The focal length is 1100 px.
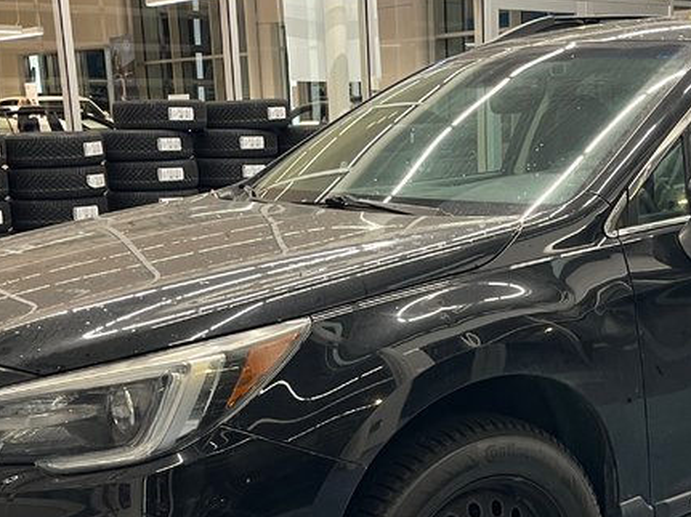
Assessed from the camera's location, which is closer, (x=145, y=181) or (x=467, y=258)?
(x=467, y=258)

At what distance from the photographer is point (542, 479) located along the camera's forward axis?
216 cm

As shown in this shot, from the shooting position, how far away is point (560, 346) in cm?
219

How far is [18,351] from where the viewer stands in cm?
194

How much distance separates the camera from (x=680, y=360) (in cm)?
237

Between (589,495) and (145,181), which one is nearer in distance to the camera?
(589,495)

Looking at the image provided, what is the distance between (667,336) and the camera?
92.4 inches

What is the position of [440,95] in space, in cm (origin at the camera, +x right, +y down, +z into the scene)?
(27, -46, 320)

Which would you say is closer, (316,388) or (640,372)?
(316,388)

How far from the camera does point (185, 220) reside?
111 inches

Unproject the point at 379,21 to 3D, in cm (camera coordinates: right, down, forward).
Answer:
(37, -242, 1168)

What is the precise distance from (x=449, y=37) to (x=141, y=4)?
11.8 ft

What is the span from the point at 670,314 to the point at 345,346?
806 millimetres

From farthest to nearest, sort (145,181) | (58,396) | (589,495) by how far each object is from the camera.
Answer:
(145,181), (589,495), (58,396)

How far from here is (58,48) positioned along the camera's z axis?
996 centimetres

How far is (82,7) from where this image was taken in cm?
1000

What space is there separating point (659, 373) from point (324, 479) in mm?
852

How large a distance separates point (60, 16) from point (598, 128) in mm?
8112

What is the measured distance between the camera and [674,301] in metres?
2.36

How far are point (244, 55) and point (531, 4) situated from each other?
150 inches

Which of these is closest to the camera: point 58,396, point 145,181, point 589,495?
point 58,396

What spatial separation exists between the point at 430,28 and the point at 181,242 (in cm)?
1019

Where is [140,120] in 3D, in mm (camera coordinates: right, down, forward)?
(-1607, -1078, 9248)
